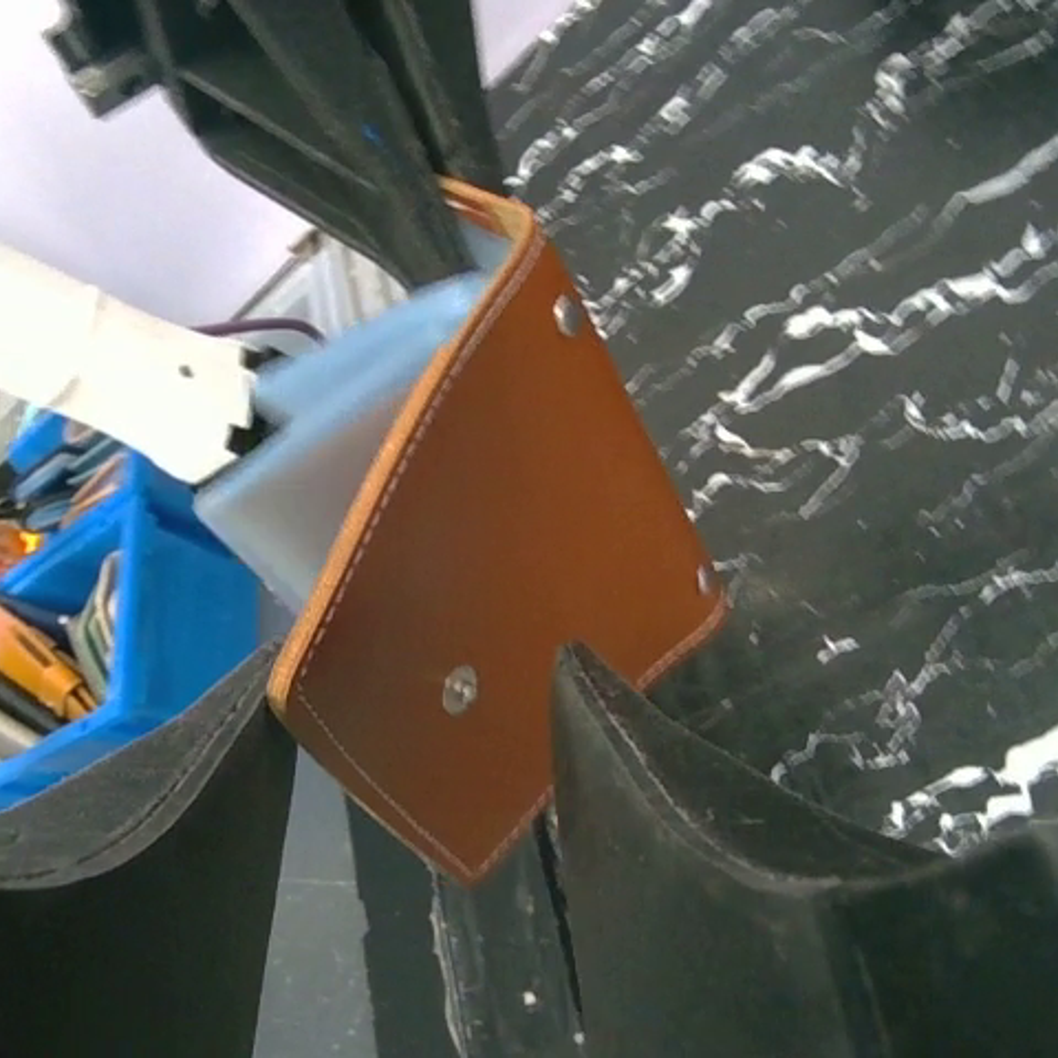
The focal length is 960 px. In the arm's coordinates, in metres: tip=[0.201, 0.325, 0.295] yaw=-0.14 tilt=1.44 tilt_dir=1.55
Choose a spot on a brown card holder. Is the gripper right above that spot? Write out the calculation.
Brown card holder: pixel (519, 549)
Going straight down, the gripper lands at: (505, 698)
Error right in the image ~ 0.012 m
Error up in the image ~ 0.019 m
Image right, in the arm's axes = (cos(yaw), sin(yaw)) = (cos(-0.14), sin(-0.14)) = (0.990, -0.140)
Image up, in the arm's axes = (-sin(yaw), cos(yaw)) = (0.140, 0.990)
Move = error right * image right + error up * image up = 0.012 * (0.990, -0.140) + 0.019 * (0.140, 0.990) = (0.015, 0.017) m
New position = tip + move = (0.201, 0.325) + (0.015, 0.017) = (0.216, 0.342) m
Length of the move = sqrt(0.015**2 + 0.017**2) = 0.023 m
Lined up (within 0.02 m)? 0.023 >= 0.02, so no
